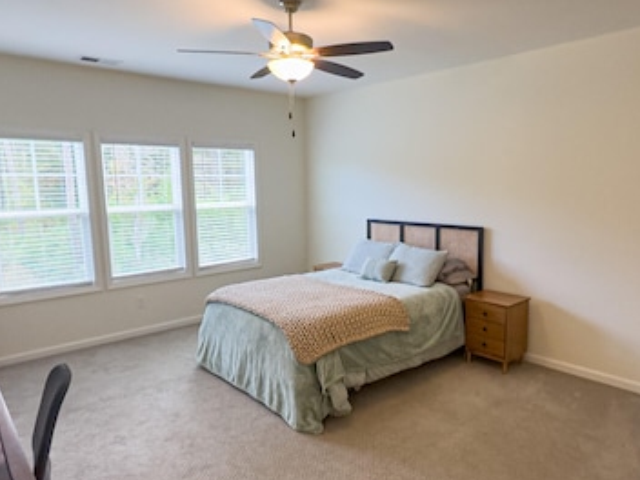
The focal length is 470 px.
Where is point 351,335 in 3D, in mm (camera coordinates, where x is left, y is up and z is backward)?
(-244, -671, -3313)

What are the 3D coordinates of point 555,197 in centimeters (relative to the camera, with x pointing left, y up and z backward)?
(-193, 35, -366)

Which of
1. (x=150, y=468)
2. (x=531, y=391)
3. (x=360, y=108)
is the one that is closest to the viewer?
(x=150, y=468)

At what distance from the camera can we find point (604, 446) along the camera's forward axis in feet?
8.72

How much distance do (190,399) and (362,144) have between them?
3.23m

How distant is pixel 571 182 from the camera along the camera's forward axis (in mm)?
3543

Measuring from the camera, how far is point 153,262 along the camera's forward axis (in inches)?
207

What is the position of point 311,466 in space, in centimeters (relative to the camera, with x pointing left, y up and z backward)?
(3, -128, -268)

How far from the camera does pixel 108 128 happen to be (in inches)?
189

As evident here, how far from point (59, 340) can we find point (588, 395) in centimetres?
459

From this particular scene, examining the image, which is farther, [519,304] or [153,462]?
[519,304]

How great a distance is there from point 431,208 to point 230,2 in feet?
8.79

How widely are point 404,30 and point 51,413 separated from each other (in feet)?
9.84

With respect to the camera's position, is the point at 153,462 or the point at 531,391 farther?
the point at 531,391

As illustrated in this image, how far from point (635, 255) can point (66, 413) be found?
416 centimetres

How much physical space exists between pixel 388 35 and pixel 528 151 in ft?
4.95

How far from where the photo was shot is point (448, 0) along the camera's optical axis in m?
2.72

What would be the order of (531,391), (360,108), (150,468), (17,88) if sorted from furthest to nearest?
(360,108) > (17,88) > (531,391) > (150,468)

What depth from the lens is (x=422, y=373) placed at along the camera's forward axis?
3834 millimetres

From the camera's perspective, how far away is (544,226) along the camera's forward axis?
3753mm

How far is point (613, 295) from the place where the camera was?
11.0ft

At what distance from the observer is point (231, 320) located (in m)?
3.78

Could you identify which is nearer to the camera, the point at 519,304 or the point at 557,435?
the point at 557,435
